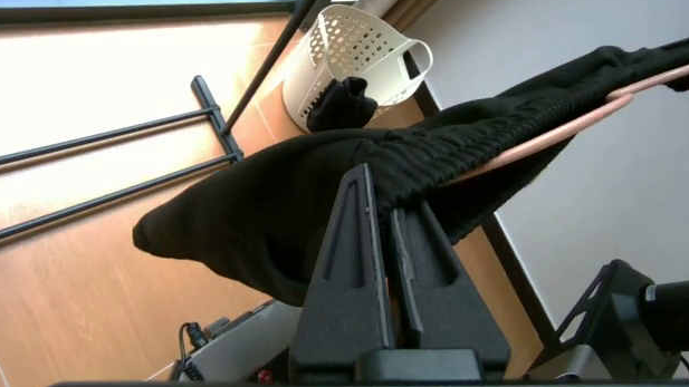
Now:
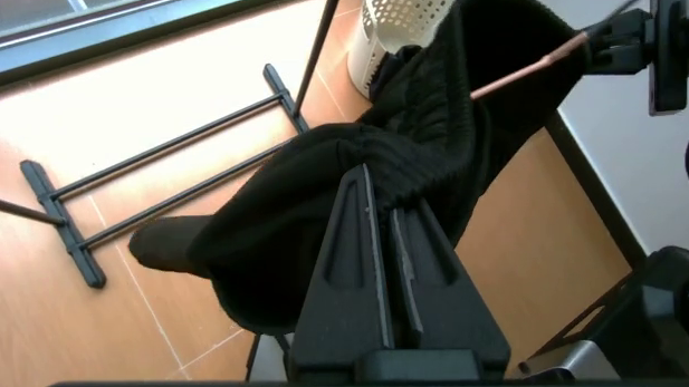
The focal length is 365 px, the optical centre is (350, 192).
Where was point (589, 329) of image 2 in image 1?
[580, 334]
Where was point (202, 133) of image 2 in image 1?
[109, 139]
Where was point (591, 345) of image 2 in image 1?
[588, 349]
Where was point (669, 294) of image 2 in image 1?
[631, 300]
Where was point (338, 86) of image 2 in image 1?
[271, 111]
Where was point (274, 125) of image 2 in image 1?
[199, 141]
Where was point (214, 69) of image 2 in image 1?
[133, 71]
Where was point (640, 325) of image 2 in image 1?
[616, 328]
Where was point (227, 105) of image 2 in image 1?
[144, 112]
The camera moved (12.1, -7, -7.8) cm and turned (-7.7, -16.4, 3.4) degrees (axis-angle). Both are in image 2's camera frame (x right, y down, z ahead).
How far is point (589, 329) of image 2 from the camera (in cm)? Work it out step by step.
Same point in image 1: (580, 334)
Lens distortion: small
Corrected for the turn = (580, 334) rotated by (7.7, 16.4, -3.4) degrees = (756, 290)
Parallax in x = 756 - 589 = 167 px
Pixels from centre = 756 - 350 = 406 px
Depth = (focal length * move right - pixels from centre * move ahead) / parallax = (365 * 12.1 - 406 * (-7.8)) / 167 = (4416.5 - (-3166.8)) / 167 = 7583.3 / 167 = 45.4 cm
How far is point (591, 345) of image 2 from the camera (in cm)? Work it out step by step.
Same point in image 1: (588, 349)
Lens distortion: small
Corrected for the turn = (588, 349) rotated by (7.7, 16.4, -3.4) degrees = (767, 308)
Parallax in x = 767 - 591 = 176 px
Pixels from centre = 767 - 350 = 417 px
Depth = (focal length * move right - pixels from centre * move ahead) / parallax = (365 * 12.1 - 417 * (-7.8)) / 176 = (4416.5 - (-3252.6)) / 176 = 7669.1 / 176 = 43.6 cm
